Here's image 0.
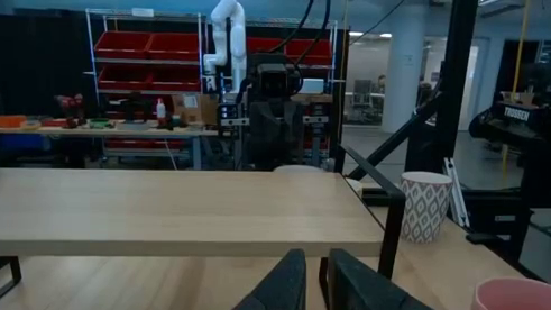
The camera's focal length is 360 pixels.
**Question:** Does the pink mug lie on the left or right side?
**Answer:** right

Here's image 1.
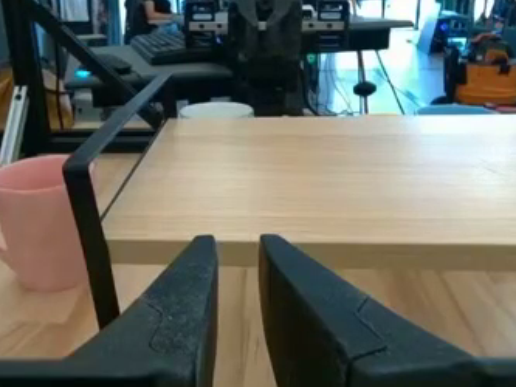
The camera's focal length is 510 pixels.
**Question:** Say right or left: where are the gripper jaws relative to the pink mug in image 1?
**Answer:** right

